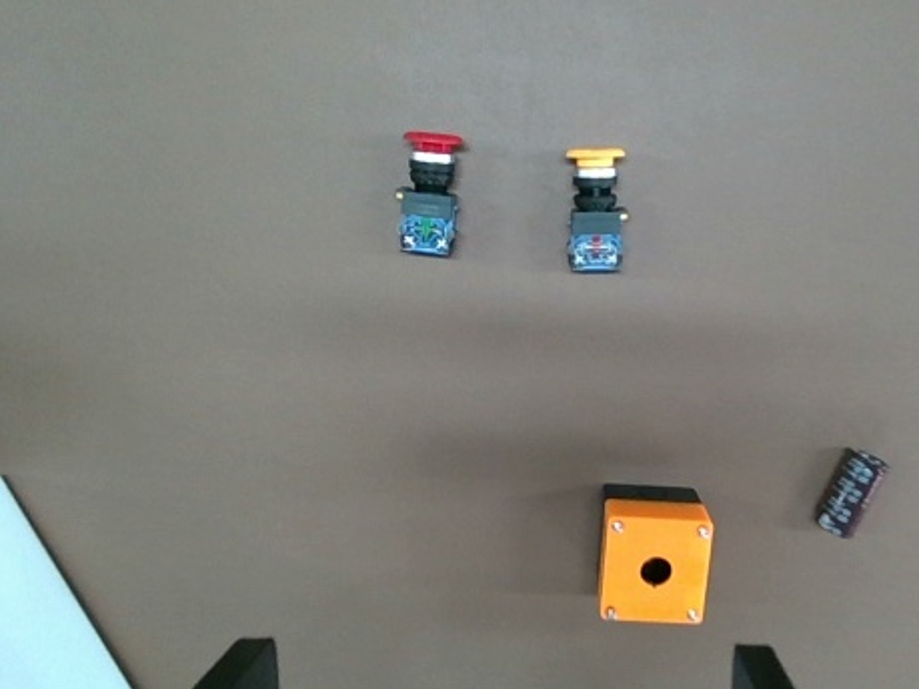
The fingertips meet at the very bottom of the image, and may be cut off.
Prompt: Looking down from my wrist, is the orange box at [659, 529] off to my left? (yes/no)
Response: No.

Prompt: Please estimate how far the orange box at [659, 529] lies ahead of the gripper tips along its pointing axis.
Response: 0.356 m.

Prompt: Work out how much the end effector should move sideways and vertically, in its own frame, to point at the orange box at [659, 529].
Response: Right: 0.079 m, down: 0.083 m.

